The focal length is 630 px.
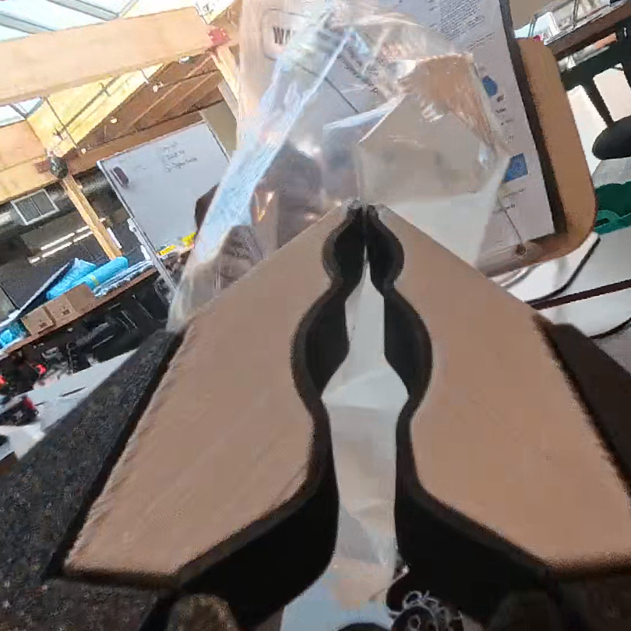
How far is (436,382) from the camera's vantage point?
0.087 metres

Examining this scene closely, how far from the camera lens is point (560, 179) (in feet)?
1.932

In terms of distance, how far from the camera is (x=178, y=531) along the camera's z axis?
0.070m

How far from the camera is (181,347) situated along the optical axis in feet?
0.313

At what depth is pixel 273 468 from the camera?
0.249 feet

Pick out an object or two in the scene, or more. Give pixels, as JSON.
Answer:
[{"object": "clear plastic bag", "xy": [332, 92]}]

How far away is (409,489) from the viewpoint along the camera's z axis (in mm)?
73
